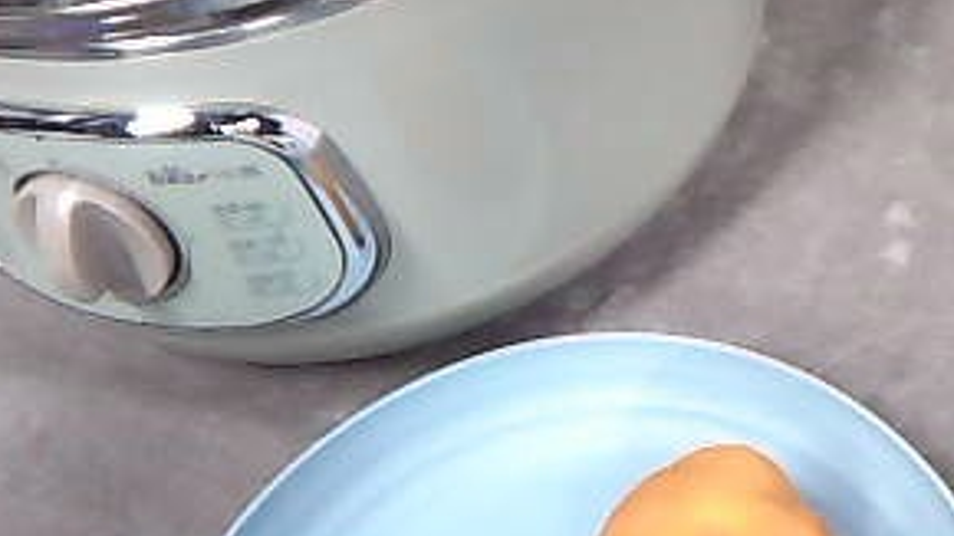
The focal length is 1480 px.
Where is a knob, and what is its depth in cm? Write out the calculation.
Location: (97, 238)
Opposite edges: (14, 215), (174, 275)
Span in the image = √((174 - 14)² + (275 - 215)²) = 171 px
Physical span ≈ 4.1 cm
Distance from the camera = focal length · physical span / span in the image = 1480 · 4.1 / 171 = 35.5 cm
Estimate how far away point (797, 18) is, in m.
0.480
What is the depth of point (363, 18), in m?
0.318
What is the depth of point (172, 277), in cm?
35.5
